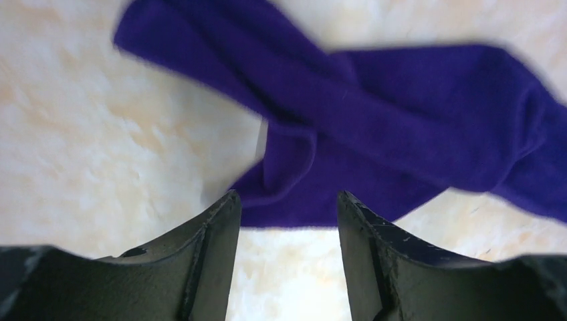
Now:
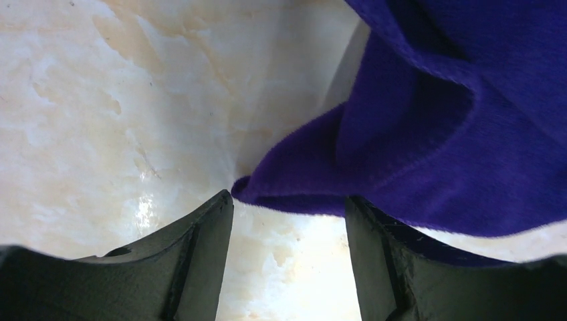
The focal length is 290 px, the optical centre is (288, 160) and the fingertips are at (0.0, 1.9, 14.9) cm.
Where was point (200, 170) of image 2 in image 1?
[187, 211]
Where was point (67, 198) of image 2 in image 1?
[98, 244]
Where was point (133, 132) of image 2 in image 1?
[146, 190]
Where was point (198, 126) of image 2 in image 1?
[186, 181]
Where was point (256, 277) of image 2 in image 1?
[234, 293]
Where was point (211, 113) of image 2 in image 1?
[192, 173]
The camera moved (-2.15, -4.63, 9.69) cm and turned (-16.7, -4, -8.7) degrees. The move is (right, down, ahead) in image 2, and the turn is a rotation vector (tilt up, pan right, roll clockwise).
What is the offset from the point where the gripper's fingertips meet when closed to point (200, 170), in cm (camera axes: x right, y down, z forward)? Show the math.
Same point in image 1: (187, 211)
Lens distortion: small
With the camera's turn undone = (187, 211) rotated by (16.7, 4, 8.7) degrees = (209, 112)
Shift in y = 112 - 170 = -58 px
Pixels from centre = 112 - 160 = -48 px
Depth = (focal length * move down - pixels from centre * move ahead) / shift = (290 * (-4.63) - (-48) * 9.69) / (-58) = (-1342.7 - (-465.12)) / (-58) = -877.58 / (-58) = 15.1 cm
Right of the camera = (x - centre x) * depth / focal length = (200 - 288) * 15.1 / 290 = -4.6 cm
Down from the camera = (y - centre y) * depth / focal length = (170 - 160) * 15.1 / 290 = 0.5 cm
Offset = (right, down, depth) - fingertips = (-4.6, 0.5, 15.1) - (0.0, 1.9, 14.9) = (-4.6, -1.4, 0.2) cm
Would the fingertips close on that exact spot? maybe
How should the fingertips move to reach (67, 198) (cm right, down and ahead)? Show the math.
Same point in image 1: (98, 244)
Lens distortion: small
With the camera's turn undone = (98, 244) rotated by (16.7, 4, 8.7) degrees = (127, 130)
Shift in y = 130 - 198 = -68 px
Pixels from centre = 130 - 160 = -30 px
Depth = (focal length * move down - pixels from centre * move ahead) / shift = (290 * (-4.63) - (-30) * 9.69) / (-68) = (-1342.7 - (-290.7)) / (-68) = -1052 / (-68) = 15.5 cm
Right of the camera ≈ -12.0 cm
Down from the camera ≈ 2.1 cm
Offset = (right, down, depth) - fingertips = (-12.0, 2.1, 15.5) - (0.0, 1.9, 14.9) = (-12.0, 0.2, 0.6) cm
Would the fingertips close on that exact spot? no
